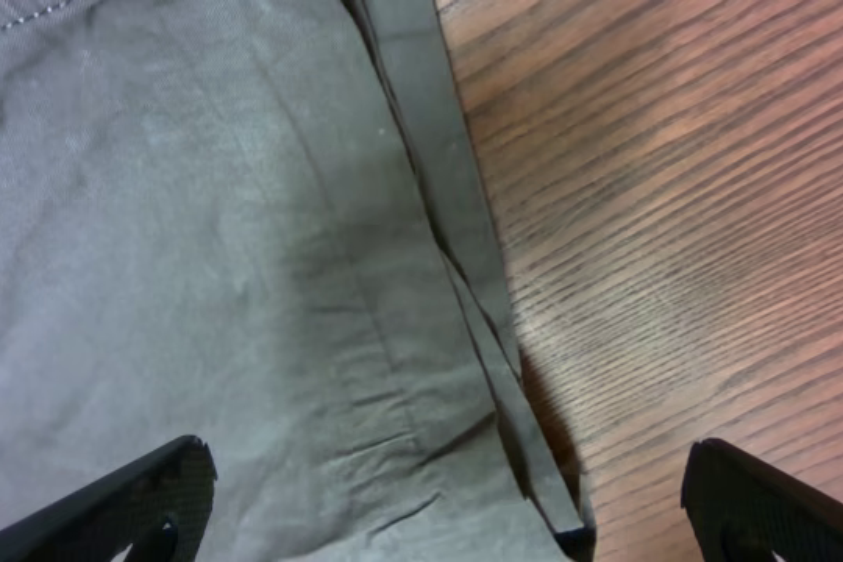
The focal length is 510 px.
Find: distance between gripper tips and the grey cloth seen at (x=214, y=291). Answer in centimetres.
Answer:
The distance from the fingertips to the grey cloth seen at (x=214, y=291) is 12.6 centimeters.
